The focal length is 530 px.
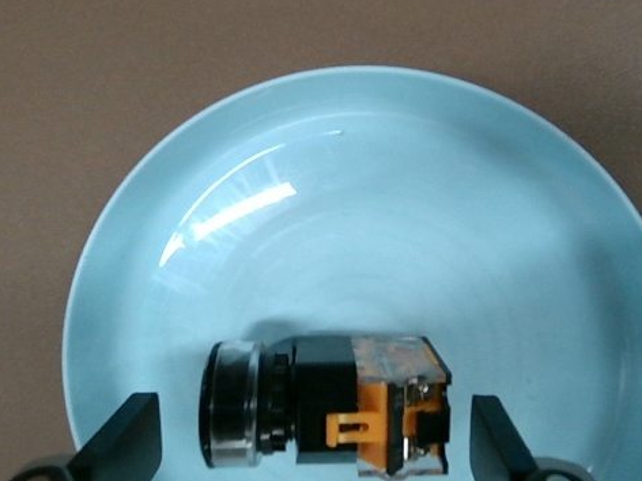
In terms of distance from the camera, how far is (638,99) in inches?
6.05

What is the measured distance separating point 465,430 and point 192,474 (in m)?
0.093

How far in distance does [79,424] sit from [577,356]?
0.516 feet

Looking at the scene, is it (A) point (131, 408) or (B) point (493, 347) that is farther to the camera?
(B) point (493, 347)

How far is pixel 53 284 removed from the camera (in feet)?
0.621

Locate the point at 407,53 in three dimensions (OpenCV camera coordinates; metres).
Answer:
(0.027, -0.059, 0.162)

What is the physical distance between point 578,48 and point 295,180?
0.095 metres

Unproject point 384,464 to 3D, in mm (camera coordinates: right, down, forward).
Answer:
(17, 59, 139)

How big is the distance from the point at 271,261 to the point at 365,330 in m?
0.037

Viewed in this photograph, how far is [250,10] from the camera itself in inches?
6.57

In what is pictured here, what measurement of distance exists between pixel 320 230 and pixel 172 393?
0.075 meters

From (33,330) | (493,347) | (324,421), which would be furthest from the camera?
(33,330)

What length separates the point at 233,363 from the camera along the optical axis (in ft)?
0.491

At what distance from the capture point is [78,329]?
0.555 ft

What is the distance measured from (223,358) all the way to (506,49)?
0.125 meters

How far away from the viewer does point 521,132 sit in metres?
0.145

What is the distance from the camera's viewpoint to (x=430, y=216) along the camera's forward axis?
0.160m

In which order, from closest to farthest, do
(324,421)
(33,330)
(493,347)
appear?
(324,421), (493,347), (33,330)

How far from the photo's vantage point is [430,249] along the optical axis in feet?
0.530

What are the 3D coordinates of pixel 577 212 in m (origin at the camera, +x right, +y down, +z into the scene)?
(0.074, -0.008, 0.148)

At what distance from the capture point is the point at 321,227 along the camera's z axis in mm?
166

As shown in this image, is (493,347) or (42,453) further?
(42,453)

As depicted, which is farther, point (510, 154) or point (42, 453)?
point (42, 453)
